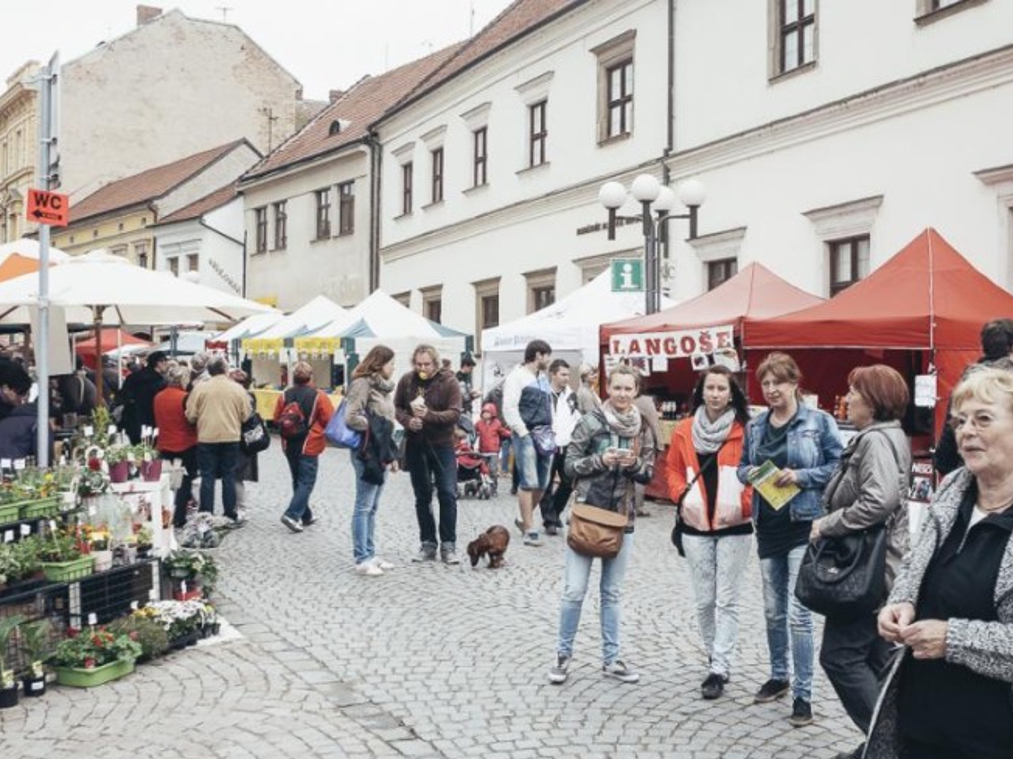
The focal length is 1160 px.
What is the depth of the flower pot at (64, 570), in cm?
638.7
